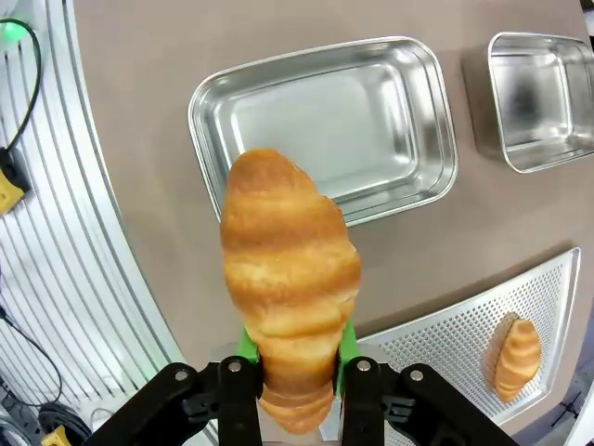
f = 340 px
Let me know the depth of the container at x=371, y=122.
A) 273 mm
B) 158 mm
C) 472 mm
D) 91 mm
A) 273 mm
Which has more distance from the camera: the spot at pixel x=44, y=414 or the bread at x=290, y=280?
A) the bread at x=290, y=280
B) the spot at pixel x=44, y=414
B) the spot at pixel x=44, y=414
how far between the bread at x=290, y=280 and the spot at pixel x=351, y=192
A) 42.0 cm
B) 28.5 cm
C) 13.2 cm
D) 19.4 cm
D) 19.4 cm
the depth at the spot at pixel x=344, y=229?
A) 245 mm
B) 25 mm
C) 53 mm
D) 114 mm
D) 114 mm
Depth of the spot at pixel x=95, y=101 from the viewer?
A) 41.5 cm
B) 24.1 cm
B) 24.1 cm
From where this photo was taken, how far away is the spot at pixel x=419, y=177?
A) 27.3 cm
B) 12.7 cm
A) 27.3 cm
